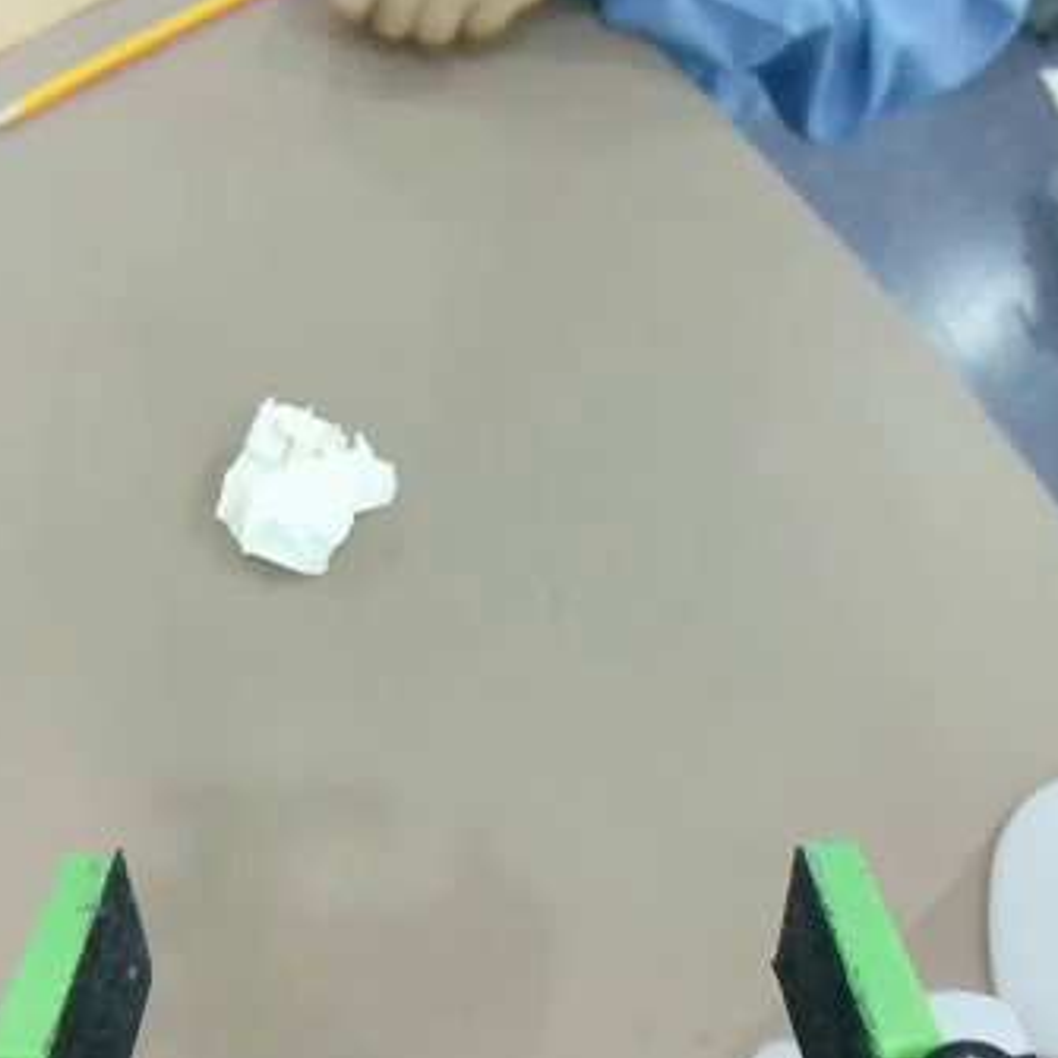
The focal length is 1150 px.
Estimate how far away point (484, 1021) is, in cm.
40.7
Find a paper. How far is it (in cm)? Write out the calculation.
Location: (301, 478)
Edges: (269, 562), (340, 427)
Size in pixels = √((340 − 269)² + (562 − 427)²) = 153 px
Physical size ≈ 5.9 cm
Depth = focal length × physical size / size in pixels = 1150 × 5.9 / 153 = 44.3 cm
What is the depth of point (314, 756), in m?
0.422
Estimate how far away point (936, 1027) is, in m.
0.096
